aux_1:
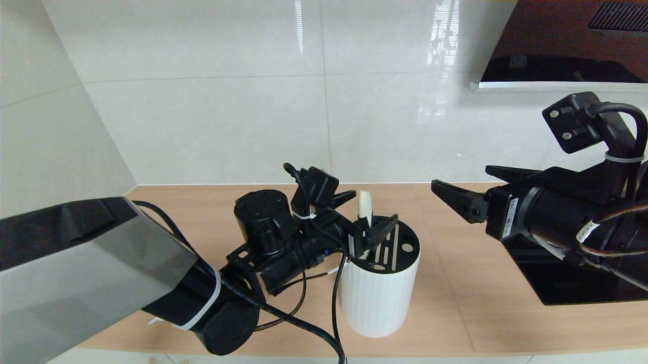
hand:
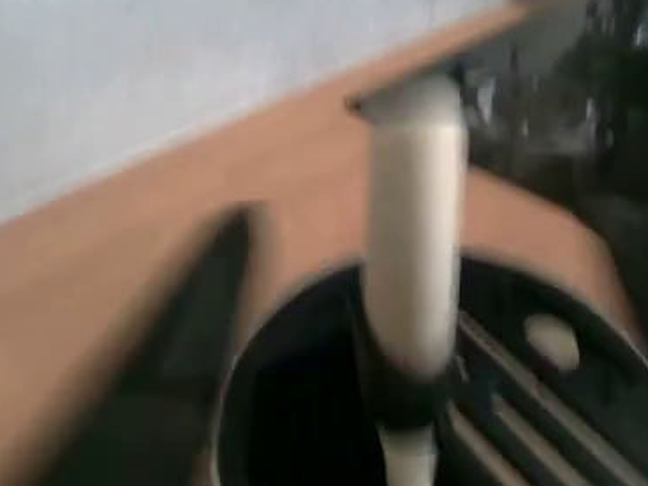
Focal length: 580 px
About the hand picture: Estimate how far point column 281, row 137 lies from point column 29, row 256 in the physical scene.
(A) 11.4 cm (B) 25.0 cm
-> (B) 25.0 cm
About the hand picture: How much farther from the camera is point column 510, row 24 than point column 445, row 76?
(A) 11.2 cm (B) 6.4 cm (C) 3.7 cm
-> (A) 11.2 cm
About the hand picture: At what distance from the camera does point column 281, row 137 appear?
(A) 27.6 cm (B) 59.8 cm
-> (B) 59.8 cm
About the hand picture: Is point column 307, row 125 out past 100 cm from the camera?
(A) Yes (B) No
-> (B) No
